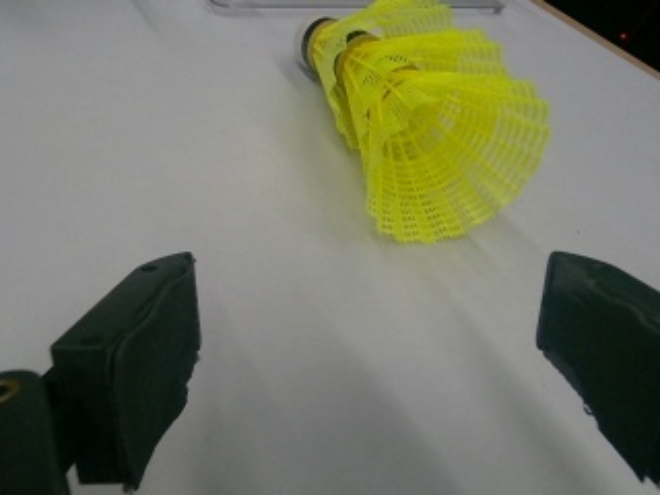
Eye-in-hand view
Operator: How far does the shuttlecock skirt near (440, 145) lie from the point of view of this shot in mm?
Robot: It's about 175 mm away.
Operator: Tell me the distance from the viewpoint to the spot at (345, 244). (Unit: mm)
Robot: Approximately 161 mm.
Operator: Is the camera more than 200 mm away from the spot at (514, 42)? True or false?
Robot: true
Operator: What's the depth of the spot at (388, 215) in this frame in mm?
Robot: Estimated at 164 mm.
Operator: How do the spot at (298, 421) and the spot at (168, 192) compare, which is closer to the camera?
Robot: That would be the spot at (298, 421).
